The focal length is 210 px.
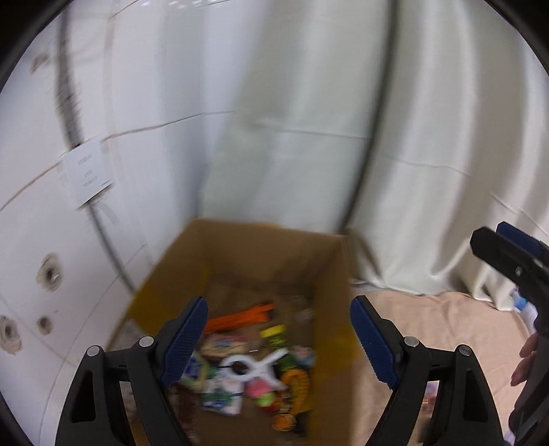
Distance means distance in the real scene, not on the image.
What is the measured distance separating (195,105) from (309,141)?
0.689 ft

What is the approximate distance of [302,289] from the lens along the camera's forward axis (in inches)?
15.22

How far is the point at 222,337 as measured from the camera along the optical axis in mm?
291

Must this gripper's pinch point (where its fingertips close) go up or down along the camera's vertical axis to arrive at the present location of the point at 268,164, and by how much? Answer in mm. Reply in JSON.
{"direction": "up", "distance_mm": 131}

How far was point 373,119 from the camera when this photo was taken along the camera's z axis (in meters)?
0.225

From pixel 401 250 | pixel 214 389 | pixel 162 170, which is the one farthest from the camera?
pixel 401 250

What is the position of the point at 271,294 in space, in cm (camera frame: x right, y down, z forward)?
(-1.2, 10.6, 40.0)

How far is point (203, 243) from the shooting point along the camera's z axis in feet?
1.133

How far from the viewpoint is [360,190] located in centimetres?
30.5

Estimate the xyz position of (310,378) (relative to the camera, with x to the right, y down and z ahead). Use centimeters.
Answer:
(4.9, 20.5, 26.0)

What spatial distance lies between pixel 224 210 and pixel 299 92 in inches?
8.09

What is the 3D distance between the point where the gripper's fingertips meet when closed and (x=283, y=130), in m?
0.183

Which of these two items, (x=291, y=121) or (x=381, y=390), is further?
(x=381, y=390)

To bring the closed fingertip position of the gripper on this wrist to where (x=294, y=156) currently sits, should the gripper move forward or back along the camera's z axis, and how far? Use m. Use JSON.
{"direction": "forward", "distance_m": 0.118}

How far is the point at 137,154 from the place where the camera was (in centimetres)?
26.1

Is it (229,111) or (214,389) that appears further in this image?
(229,111)

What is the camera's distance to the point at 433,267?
42.3cm

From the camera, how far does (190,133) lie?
293 mm

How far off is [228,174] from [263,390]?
0.298 metres

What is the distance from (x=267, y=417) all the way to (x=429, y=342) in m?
0.341

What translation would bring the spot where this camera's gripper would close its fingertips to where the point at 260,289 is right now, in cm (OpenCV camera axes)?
(-3.3, 6.2, 27.0)

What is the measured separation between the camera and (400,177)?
0.263 meters

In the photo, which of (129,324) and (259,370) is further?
(259,370)

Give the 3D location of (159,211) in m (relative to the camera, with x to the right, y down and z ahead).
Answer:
(-0.205, -0.049, 0.325)

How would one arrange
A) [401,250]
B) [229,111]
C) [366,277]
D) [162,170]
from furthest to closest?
[366,277], [401,250], [229,111], [162,170]

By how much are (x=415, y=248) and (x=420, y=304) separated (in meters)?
0.138

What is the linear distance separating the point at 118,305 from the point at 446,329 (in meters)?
0.703
